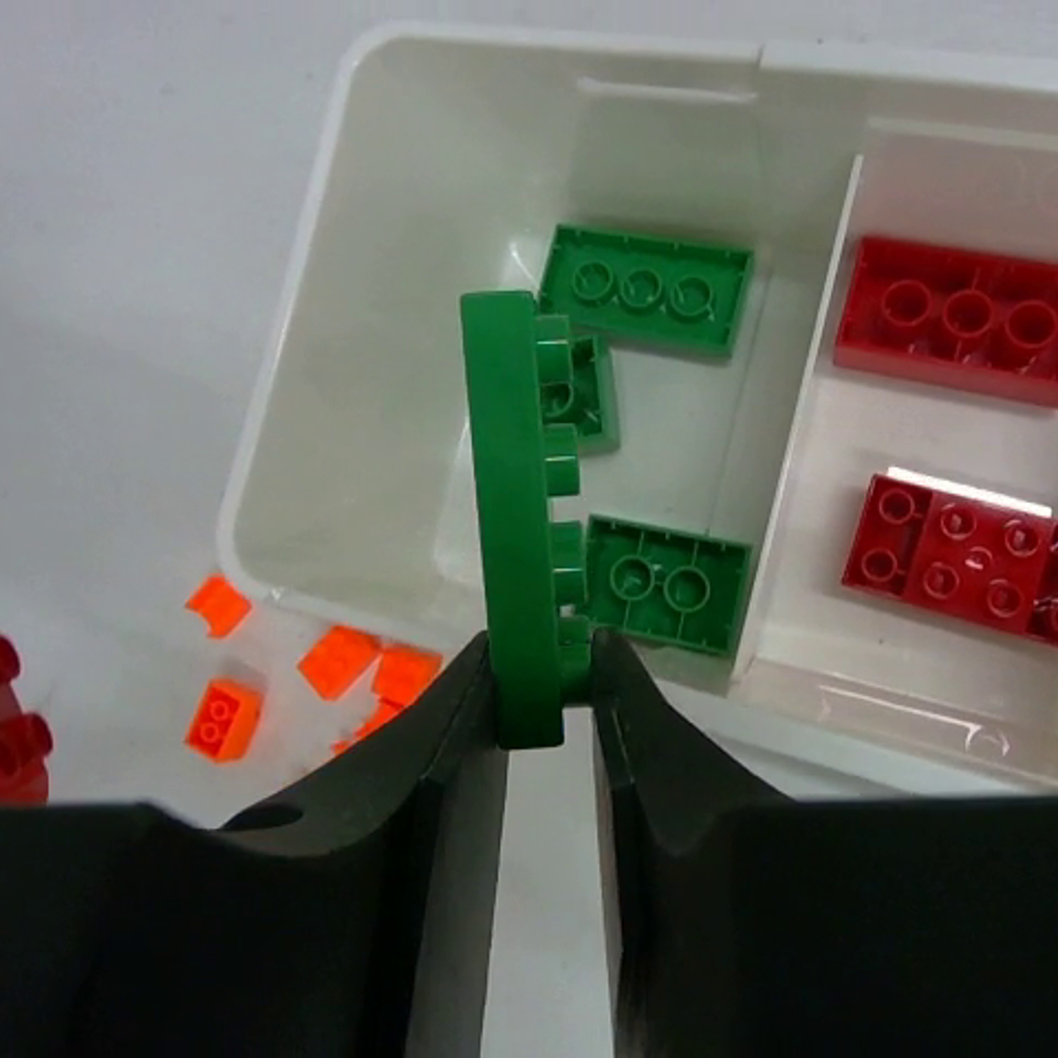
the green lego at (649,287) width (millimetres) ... 32
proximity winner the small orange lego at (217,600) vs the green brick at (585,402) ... green brick
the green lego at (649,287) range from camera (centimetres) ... 27
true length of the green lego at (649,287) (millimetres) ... 63
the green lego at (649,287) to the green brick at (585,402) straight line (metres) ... 0.04
